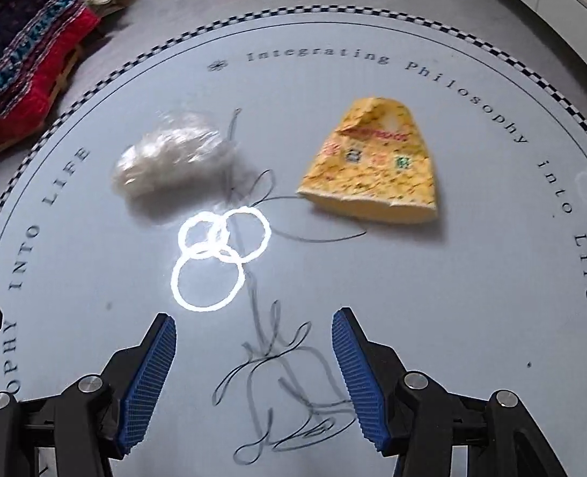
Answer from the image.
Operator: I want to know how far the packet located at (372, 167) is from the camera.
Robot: ~224 mm.
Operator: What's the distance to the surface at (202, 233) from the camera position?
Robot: ~247 mm.
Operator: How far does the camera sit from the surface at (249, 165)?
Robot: ~269 mm.
